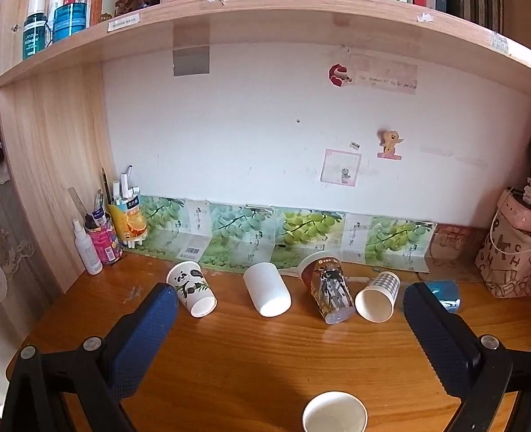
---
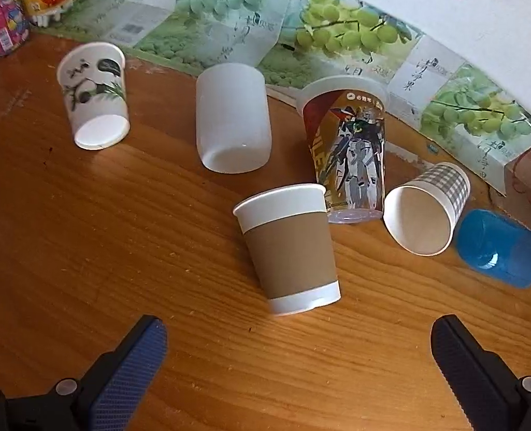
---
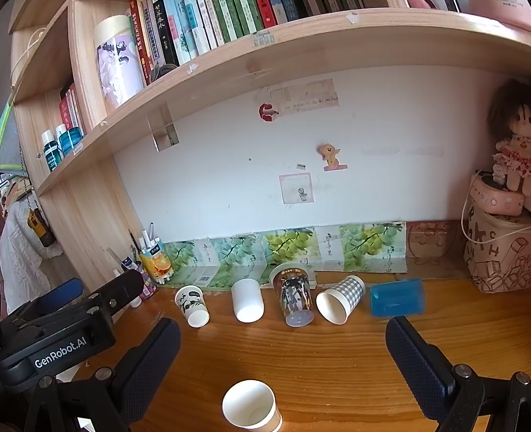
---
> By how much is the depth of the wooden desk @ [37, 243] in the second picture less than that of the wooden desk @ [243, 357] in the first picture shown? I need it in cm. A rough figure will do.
16
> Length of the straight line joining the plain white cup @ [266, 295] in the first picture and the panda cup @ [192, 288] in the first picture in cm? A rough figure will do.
13
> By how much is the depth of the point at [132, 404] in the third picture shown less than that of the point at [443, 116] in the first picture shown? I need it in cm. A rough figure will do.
36
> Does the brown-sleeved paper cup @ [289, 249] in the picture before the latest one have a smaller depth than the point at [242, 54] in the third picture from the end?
yes
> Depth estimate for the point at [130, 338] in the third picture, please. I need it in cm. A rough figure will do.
53
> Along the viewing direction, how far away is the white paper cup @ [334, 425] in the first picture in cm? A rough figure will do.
28
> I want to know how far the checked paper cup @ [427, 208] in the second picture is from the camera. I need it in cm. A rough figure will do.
26
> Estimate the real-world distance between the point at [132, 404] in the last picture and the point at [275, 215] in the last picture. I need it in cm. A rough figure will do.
55
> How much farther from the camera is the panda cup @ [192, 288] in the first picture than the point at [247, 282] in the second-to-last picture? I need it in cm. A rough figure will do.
19
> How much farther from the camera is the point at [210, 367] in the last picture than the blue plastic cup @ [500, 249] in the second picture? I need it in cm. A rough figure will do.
15
